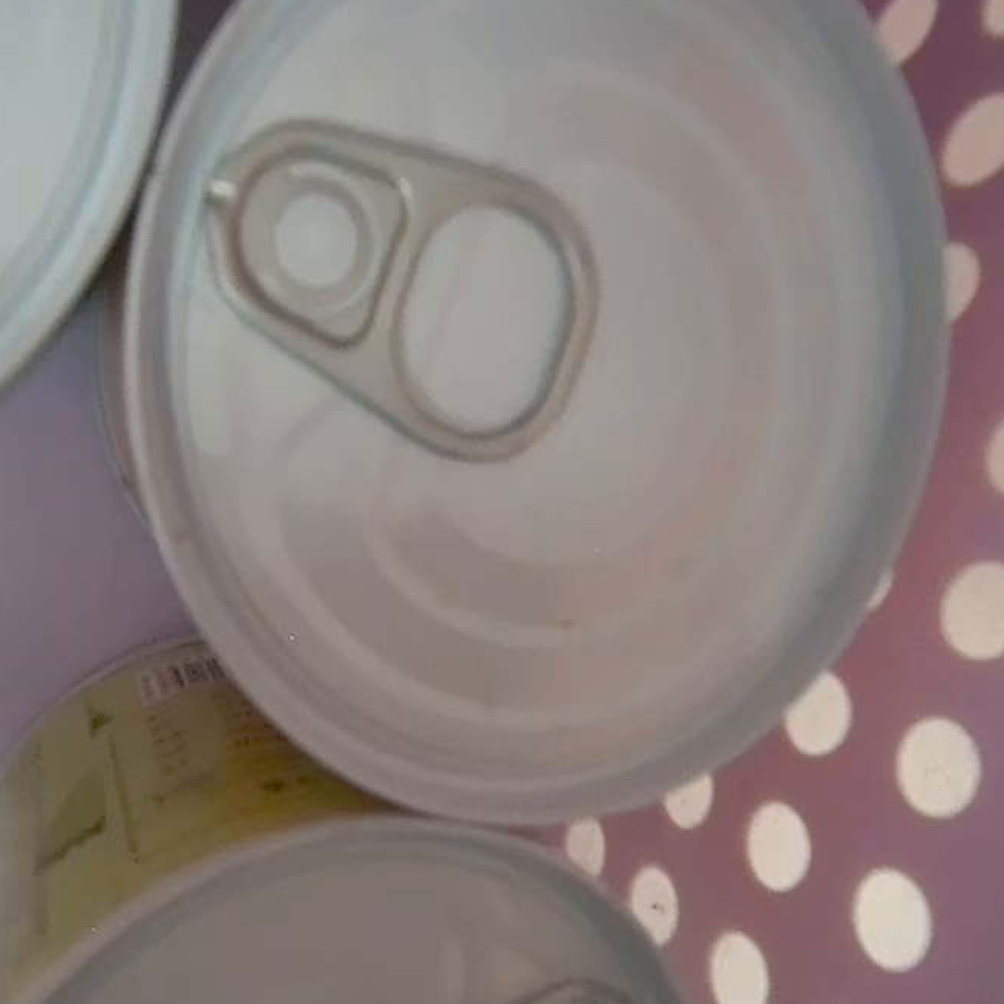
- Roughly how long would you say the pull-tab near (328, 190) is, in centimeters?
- Probably 3 centimeters.
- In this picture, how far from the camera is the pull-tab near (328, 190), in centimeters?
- I'd say 8 centimeters.
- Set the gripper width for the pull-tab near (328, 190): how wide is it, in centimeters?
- Close to 2 centimeters.
